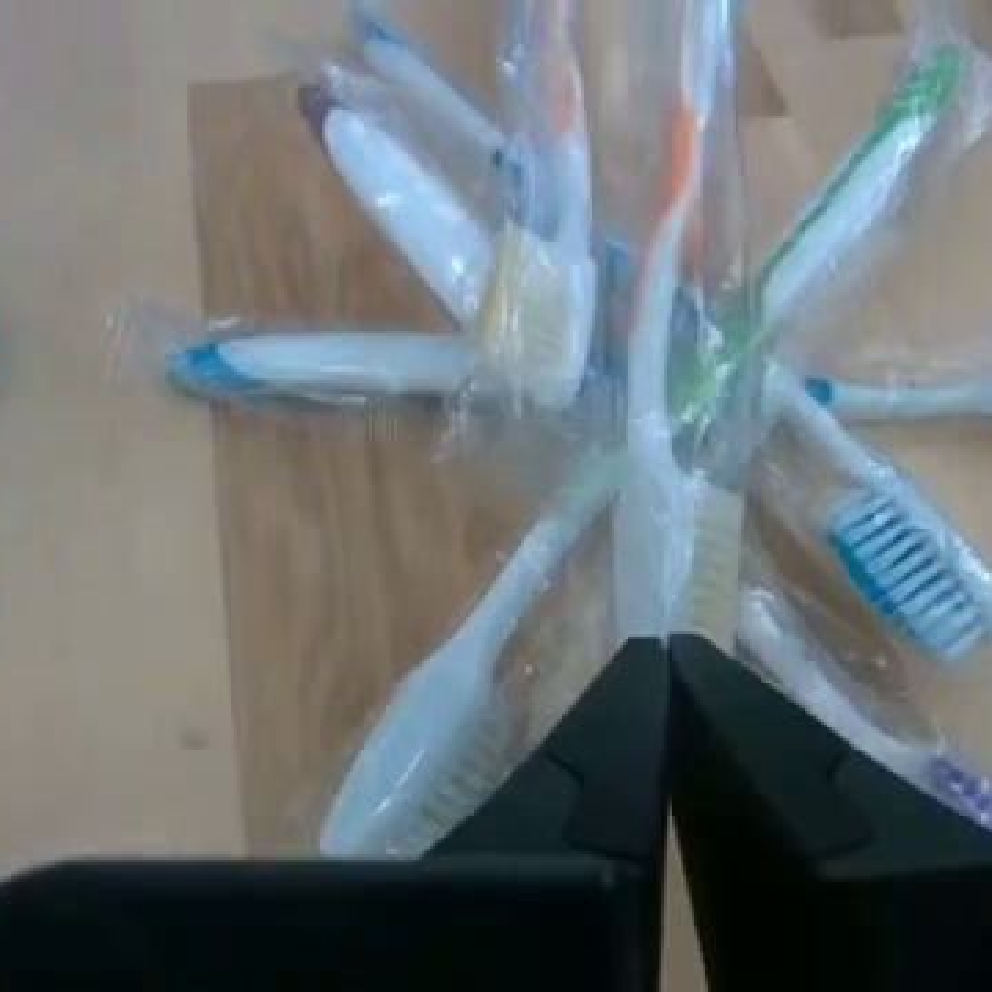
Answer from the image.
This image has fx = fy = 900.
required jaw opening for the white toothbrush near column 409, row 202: 1.3 cm
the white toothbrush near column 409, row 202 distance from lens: 15.6 cm
